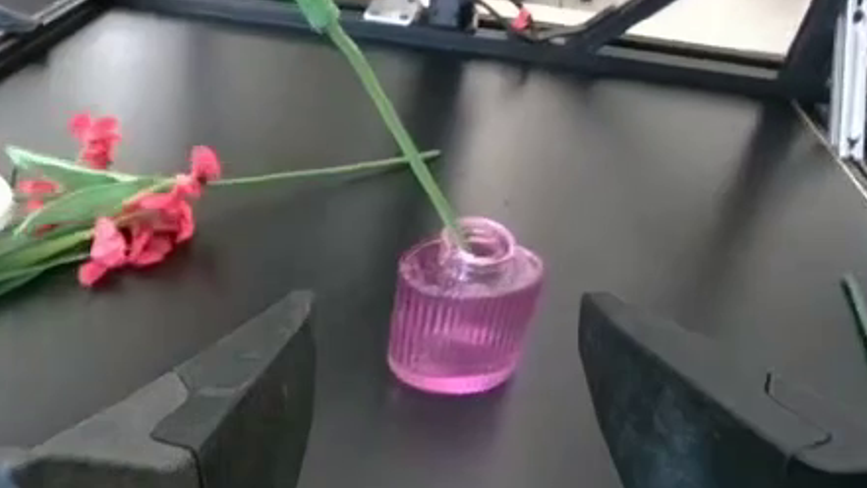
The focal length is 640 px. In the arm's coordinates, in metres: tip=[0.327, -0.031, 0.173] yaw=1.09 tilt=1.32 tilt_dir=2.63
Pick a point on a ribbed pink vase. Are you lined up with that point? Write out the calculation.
Ribbed pink vase: at (464, 315)
Spot straight below the gripper: below the picture
Gap right in the picture ~ 0.034 m
Gap up in the picture ~ 0.126 m
Picture right, in the arm's axes = (cos(yaw), sin(yaw)) = (cos(1.09), sin(1.09)) = (0.462, 0.887)
Picture up, in the arm's axes = (-sin(yaw), cos(yaw)) = (-0.887, 0.462)
Move = gap right * picture right + gap up * picture up = 0.034 * (0.462, 0.887) + 0.126 * (-0.887, 0.462) = (-0.096, 0.088) m
Goal = tip + move = (0.327, -0.031) + (-0.096, 0.088) = (0.231, 0.057) m
Length of the move = sqrt((-0.096)**2 + 0.088**2) = 0.130 m
Lined up (within 0.02 m)? 0.130 >= 0.02, so no
